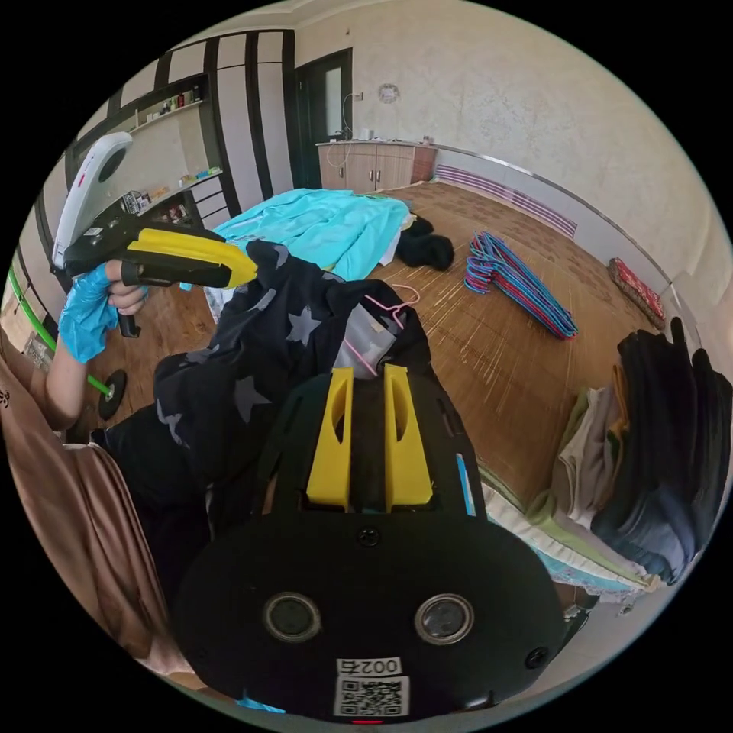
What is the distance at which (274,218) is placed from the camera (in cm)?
69.0

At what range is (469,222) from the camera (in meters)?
0.98

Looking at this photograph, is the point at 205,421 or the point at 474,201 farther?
the point at 474,201

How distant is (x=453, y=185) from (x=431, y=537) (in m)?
2.63

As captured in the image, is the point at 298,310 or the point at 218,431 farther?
the point at 298,310

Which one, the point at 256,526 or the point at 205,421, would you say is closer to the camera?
the point at 256,526

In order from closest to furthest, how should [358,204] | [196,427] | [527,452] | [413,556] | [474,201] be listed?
[413,556] < [196,427] < [527,452] < [358,204] < [474,201]

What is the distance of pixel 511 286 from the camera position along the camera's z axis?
0.55 meters

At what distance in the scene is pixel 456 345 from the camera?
46.6 cm

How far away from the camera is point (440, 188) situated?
1488 millimetres

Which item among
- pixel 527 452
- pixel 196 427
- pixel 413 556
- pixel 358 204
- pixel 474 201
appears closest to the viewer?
pixel 413 556

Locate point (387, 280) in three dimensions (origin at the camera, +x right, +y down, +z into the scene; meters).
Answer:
(0.053, -0.254, 0.585)

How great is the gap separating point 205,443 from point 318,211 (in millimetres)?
890

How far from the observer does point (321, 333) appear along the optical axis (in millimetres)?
402

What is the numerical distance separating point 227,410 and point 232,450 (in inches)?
2.75

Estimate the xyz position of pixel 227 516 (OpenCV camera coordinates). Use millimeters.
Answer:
(-219, 227, 236)

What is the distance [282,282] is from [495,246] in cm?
76.7

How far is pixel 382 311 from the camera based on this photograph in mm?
492

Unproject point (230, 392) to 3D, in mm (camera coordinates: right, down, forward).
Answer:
(-245, 42, 331)

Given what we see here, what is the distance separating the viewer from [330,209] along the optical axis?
2.301ft

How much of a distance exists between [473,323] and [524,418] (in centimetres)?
26.9

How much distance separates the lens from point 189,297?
1.61 metres

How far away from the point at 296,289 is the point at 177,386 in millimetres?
315
